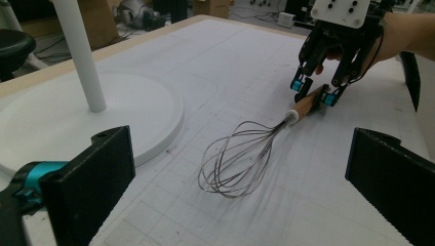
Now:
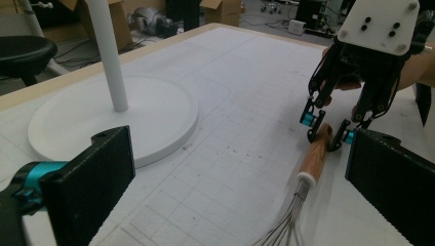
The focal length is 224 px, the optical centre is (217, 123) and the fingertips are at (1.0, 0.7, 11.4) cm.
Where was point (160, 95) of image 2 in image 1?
[142, 93]
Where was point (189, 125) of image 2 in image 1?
[173, 125]
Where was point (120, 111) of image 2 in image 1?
[96, 111]
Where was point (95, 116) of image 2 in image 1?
[67, 118]
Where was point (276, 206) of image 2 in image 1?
[268, 214]
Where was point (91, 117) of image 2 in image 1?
[63, 119]
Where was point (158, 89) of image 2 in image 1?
[140, 86]
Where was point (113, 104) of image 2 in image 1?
[88, 103]
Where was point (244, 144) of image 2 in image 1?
[233, 144]
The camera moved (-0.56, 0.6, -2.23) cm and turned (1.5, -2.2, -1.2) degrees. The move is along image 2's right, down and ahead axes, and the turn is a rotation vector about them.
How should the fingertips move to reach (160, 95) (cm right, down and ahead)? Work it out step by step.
Same point in image 1: (142, 93)
Lens distortion: small
Corrected for the turn = (142, 93) rotated by (-1.5, 2.2, 1.2) degrees = (152, 98)
Disparity in x = 152 - 160 = -8 px, too small to triangulate
Depth by eye: about 33.6 cm
Right of the camera = (x - centre x) * depth / focal length = (160 - 217) * 33.6 / 224 = -8.6 cm
Down from the camera = (y - centre y) * depth / focal length = (95 - 123) * 33.6 / 224 = -4.2 cm
Offset = (right, down, depth) - fingertips = (-8.6, -4.2, 33.6) - (1.0, 0.7, 11.4) = (-9.6, -4.9, 22.2) cm
Between the fingers? no
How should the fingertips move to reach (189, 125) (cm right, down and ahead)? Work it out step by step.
Same point in image 1: (173, 125)
Lens distortion: small
Corrected for the turn = (173, 125) rotated by (-1.5, 2.2, 1.2) degrees = (182, 130)
Disparity in x = 182 - 189 = -7 px, too small to triangulate
Depth by eye: about 28.1 cm
Right of the camera = (x - centre x) * depth / focal length = (189 - 217) * 28.1 / 224 = -3.5 cm
Down from the camera = (y - centre y) * depth / focal length = (125 - 123) * 28.1 / 224 = 0.3 cm
Offset = (right, down, depth) - fingertips = (-3.5, 0.3, 28.1) - (1.0, 0.7, 11.4) = (-4.5, -0.4, 16.7) cm
Between the fingers? no
